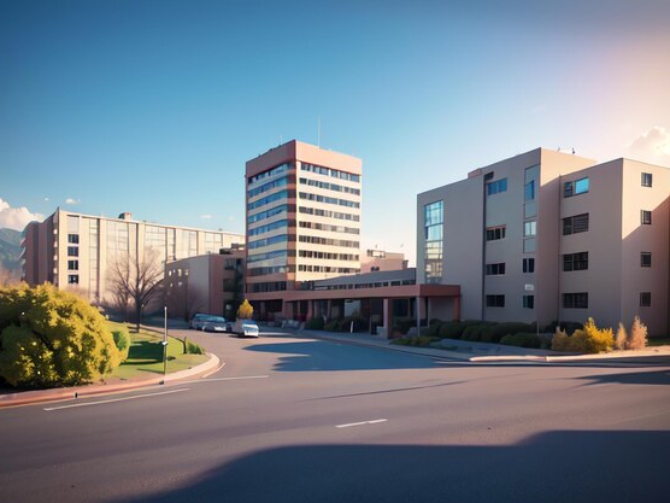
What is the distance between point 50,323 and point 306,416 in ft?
28.0

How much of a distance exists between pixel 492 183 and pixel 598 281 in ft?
36.5

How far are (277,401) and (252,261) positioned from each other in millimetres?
63082

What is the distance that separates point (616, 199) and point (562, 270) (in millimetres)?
6276

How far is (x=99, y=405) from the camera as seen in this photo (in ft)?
37.6

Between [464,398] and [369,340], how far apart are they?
75.5 ft

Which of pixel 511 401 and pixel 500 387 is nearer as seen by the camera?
pixel 511 401

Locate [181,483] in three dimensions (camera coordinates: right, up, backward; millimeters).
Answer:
(-2130, -3203, -6199)

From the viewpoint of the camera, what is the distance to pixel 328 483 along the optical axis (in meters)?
6.27

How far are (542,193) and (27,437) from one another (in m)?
33.4

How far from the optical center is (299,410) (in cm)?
1077

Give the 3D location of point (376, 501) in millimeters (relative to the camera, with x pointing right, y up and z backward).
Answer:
(521, -3143, -5702)

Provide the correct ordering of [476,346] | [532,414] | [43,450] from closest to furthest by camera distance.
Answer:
[43,450]
[532,414]
[476,346]

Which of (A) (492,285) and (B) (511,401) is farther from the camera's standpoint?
(A) (492,285)

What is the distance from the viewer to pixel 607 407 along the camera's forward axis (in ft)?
36.4

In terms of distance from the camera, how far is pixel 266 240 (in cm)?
7119

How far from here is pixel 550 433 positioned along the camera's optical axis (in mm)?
8720

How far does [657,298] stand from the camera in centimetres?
3141

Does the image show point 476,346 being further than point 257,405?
Yes

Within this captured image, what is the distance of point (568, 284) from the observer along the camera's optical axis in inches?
1304

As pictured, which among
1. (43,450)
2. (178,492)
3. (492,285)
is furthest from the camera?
(492,285)

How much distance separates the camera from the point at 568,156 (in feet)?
113

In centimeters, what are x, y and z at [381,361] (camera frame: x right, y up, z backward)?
(232, -552, -2277)
